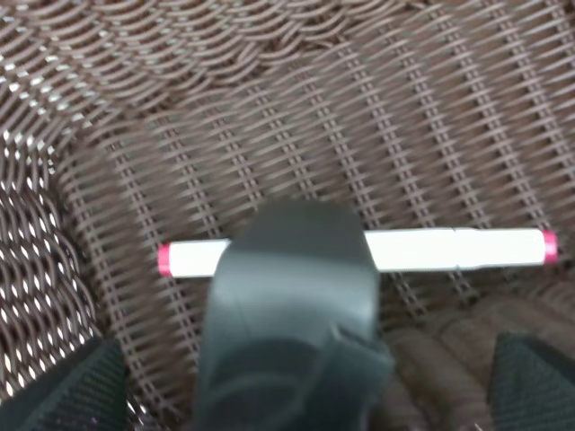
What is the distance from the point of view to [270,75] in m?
0.257

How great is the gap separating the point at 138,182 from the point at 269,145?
6.4 centimetres

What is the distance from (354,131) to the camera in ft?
0.846

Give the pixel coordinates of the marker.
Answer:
[431,250]

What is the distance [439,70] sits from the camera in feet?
0.847

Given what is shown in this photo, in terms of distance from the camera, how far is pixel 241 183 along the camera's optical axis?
25.8cm

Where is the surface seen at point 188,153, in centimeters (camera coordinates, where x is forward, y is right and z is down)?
(25.9, -4.7, -2.8)

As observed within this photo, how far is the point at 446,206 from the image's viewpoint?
0.253m

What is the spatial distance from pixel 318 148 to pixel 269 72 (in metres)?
0.042

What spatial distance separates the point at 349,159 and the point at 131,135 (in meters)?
0.104

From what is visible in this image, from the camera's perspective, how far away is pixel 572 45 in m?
0.253

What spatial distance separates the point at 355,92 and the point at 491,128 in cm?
6.5

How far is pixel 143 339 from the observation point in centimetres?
25.6

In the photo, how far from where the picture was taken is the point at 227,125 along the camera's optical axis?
0.259 metres

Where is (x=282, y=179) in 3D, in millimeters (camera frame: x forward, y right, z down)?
(258, -2, -16)
